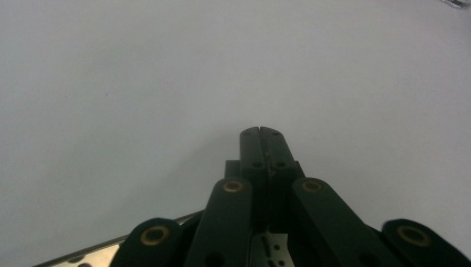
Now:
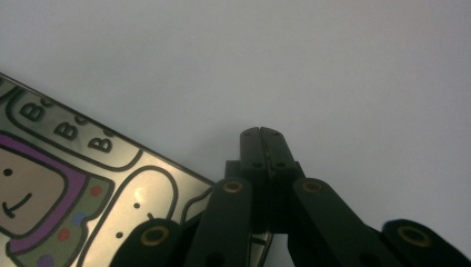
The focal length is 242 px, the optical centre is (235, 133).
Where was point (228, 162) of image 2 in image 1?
on the gripper
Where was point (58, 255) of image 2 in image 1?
out of view
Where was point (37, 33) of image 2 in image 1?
out of view
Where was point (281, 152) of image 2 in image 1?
on the gripper
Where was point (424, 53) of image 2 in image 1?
out of view
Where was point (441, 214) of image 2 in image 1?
out of view
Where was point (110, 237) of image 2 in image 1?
out of view
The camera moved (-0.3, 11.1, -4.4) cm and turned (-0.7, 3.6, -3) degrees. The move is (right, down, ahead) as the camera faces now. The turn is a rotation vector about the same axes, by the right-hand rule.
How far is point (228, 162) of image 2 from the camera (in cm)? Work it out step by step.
In image 1: it moves with the camera, so can't triangulate
Depth by eye: about 8.8 cm
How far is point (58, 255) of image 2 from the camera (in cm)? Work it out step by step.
In image 1: out of view, so can't triangulate
Depth by eye: about 7.2 cm
